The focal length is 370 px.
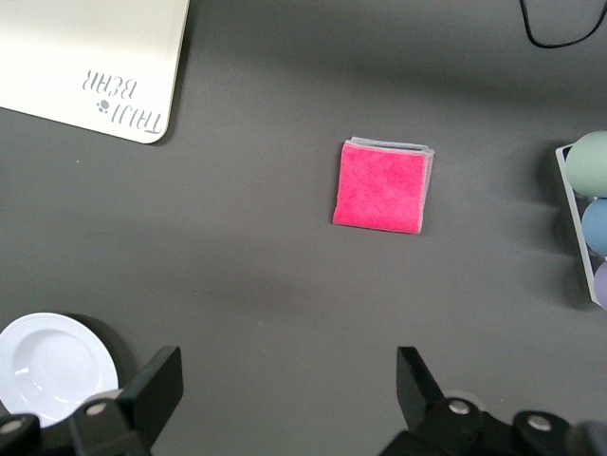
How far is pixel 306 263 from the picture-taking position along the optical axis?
0.548 metres

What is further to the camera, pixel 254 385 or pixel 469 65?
pixel 254 385

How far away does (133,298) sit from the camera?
0.594 m

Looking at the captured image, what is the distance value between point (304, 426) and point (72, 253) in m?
0.471

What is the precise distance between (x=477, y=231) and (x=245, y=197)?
33.5cm

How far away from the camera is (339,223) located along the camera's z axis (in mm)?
520

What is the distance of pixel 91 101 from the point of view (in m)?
0.549

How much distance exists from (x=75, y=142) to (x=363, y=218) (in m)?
0.457

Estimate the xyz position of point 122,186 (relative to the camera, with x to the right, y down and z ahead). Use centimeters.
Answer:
(-28.5, -6.6, 56.6)

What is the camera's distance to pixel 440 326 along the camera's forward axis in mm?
538

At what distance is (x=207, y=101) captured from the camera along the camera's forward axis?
53.0cm

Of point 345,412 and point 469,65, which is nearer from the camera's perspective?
point 469,65

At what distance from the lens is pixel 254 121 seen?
0.526m

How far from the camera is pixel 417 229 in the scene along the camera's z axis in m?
0.505

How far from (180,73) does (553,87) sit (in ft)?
1.670

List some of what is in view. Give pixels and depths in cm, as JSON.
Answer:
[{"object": "pink cloth", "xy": [382, 187], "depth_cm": 50.1}]

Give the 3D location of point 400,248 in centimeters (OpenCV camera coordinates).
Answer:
(13.5, 2.7, 52.8)

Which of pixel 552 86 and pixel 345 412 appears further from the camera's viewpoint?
pixel 345 412
